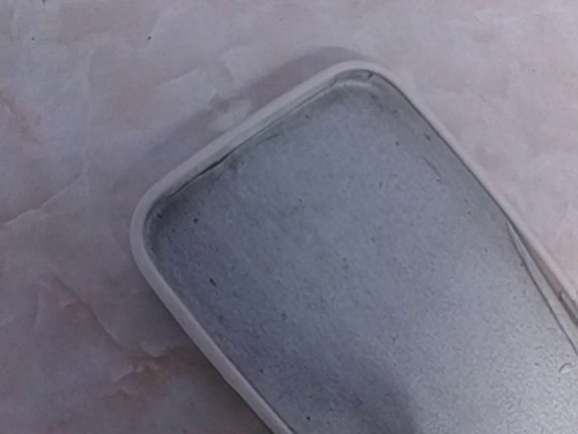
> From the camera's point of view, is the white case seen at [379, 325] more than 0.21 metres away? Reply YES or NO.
NO.
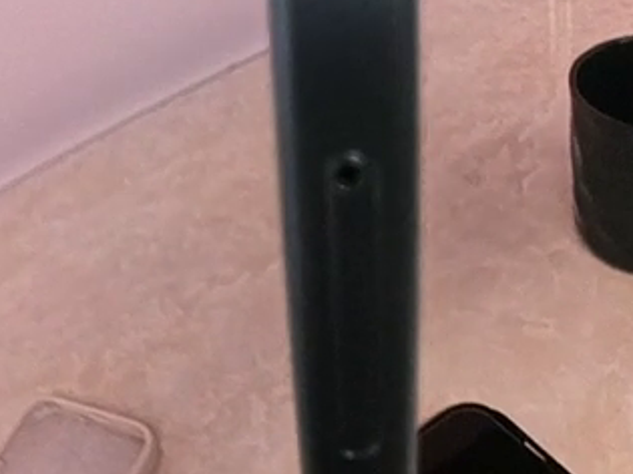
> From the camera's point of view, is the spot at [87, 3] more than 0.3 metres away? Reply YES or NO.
YES.
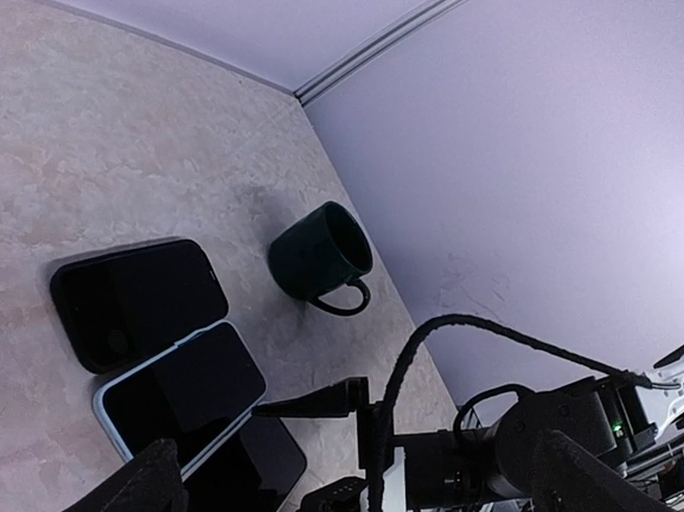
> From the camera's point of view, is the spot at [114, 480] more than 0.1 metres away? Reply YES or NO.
NO.
